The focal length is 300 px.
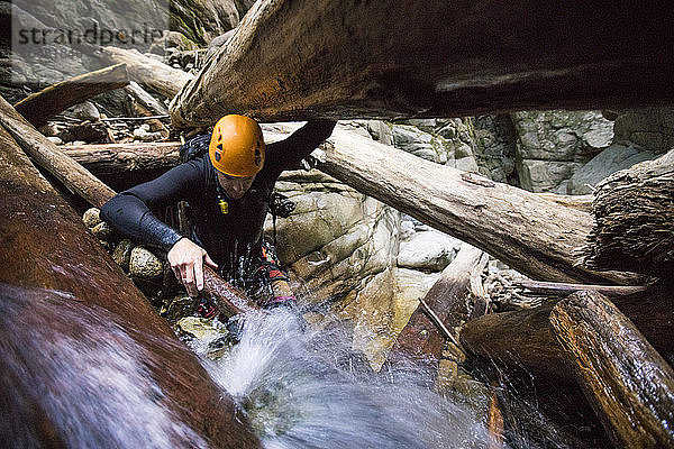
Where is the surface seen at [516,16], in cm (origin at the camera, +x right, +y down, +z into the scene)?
(35, -41, 59)

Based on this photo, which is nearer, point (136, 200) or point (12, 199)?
point (12, 199)

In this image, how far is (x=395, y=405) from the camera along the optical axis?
1802mm

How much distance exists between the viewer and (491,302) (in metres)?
3.72

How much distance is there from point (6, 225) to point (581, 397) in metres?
3.22

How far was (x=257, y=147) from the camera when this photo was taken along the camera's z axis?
2.54 m

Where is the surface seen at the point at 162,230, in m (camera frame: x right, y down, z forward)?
(-1.25, 0.04, 2.13)

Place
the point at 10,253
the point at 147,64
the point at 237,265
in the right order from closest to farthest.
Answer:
the point at 10,253 < the point at 237,265 < the point at 147,64

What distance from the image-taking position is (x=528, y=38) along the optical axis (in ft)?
2.00

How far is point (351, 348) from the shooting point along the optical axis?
3.01 m

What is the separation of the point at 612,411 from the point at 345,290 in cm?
472

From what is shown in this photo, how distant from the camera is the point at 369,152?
11.8 ft

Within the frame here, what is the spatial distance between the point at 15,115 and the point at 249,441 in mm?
4143

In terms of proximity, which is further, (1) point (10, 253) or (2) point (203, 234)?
(2) point (203, 234)

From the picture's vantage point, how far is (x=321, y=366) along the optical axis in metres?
2.02

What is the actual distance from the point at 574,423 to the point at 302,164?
3514mm

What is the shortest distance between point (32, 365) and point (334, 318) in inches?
161

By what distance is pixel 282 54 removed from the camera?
4.19 ft

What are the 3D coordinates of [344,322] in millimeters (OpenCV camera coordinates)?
(116, 1556, 4711)

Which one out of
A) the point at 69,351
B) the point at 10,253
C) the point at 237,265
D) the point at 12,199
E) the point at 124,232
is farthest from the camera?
the point at 237,265

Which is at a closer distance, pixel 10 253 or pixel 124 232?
pixel 10 253

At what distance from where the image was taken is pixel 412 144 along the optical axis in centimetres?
1260

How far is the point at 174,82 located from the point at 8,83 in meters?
3.38
